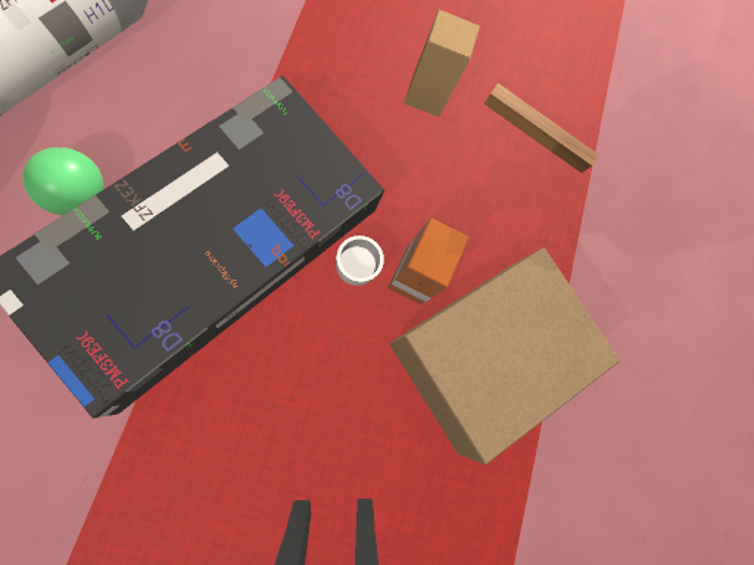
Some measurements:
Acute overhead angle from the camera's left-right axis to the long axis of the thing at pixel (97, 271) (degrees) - 42°
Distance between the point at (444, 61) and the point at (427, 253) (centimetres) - 13 cm
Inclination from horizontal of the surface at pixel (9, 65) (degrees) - 70°
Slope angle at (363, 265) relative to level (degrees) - 0°
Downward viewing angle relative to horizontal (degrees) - 74°
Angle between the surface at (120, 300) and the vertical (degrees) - 90°
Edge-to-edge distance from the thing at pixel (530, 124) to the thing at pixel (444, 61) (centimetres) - 3 cm
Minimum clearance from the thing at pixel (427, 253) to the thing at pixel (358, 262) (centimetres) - 1 cm
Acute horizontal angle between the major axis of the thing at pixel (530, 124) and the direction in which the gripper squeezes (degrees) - 34°
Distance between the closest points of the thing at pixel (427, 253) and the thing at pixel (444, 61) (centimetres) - 11 cm
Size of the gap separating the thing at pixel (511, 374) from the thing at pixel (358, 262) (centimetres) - 4 cm
